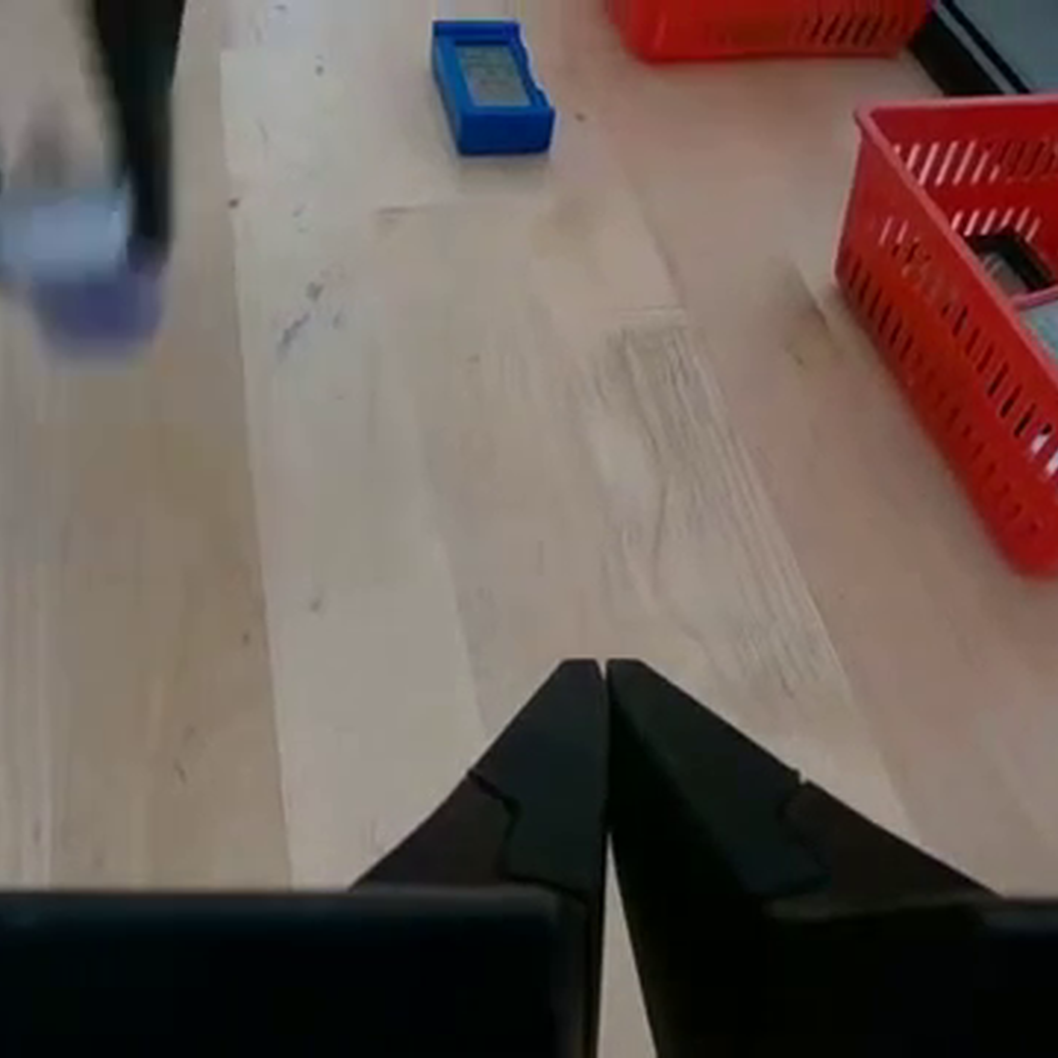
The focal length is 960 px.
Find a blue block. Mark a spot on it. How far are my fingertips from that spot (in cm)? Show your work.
Where the fingertips would meet: pixel (602, 695), depth ≈ 10.9 cm
Blue block: pixel (498, 127), depth ≈ 34.0 cm
Forward = object depth − fingertip depth = 34.0 − 10.9 = 23.1 cm
Right of the fingertips ≈ -1.5 cm
Down from the fingertips ≈ -16.3 cm
Total distance = √(forward² + right² + down²) = √(23.1² + (-1.5)² + (-16.3)²) = 28.3 cm
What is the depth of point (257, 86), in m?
0.357
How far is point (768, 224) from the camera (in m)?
0.345
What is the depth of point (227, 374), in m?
0.275
